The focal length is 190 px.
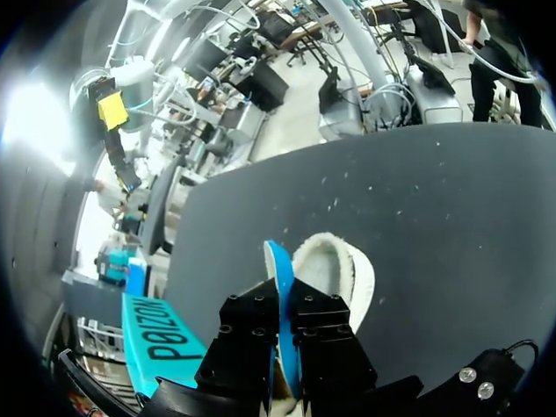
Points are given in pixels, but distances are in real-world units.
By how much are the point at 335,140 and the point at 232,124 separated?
1739 mm

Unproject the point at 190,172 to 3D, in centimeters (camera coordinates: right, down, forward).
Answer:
(-61.7, -25.5, 118.8)

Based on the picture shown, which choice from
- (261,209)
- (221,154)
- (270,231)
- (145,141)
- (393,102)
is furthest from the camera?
(221,154)

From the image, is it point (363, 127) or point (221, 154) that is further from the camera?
point (221, 154)

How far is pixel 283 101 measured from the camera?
1904mm

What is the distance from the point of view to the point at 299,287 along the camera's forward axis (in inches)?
3.86

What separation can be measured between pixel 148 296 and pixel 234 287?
1.143m

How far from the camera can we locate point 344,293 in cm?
11.1

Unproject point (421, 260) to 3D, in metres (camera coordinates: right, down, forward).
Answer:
(0.130, 0.046, 0.127)

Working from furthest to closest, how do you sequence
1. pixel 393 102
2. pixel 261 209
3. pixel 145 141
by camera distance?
1. pixel 145 141
2. pixel 393 102
3. pixel 261 209

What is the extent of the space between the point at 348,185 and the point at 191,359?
37.0 cm

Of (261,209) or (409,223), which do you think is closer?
(409,223)

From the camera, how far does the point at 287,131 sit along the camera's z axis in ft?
5.267

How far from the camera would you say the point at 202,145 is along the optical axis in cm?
281.4

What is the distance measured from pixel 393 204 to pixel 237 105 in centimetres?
210.7

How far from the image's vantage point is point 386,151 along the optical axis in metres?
0.187

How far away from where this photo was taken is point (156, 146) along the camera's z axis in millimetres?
3285

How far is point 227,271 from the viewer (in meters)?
0.305

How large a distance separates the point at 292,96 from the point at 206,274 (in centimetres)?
207.9

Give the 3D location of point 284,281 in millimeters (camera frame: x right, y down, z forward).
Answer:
(3, 43, 104)

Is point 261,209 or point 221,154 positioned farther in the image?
point 221,154

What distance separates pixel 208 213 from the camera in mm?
432

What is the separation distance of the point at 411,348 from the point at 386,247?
10.7cm
